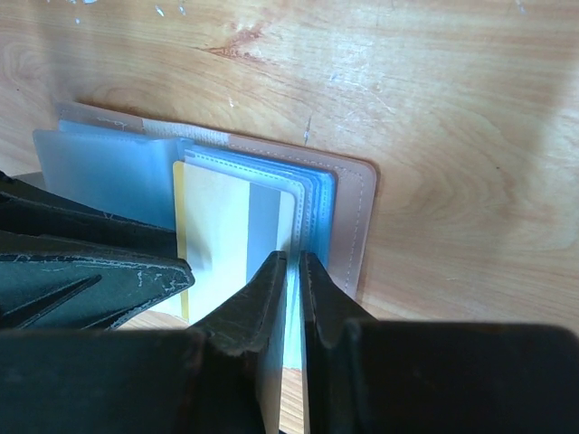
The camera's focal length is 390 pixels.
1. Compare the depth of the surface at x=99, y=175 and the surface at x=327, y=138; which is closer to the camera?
The closer one is the surface at x=327, y=138.
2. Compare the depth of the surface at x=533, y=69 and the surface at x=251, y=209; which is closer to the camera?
The closer one is the surface at x=533, y=69.
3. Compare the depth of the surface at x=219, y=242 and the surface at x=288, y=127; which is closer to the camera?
The closer one is the surface at x=288, y=127.
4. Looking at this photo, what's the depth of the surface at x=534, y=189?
Somewhere near 0.110 m.
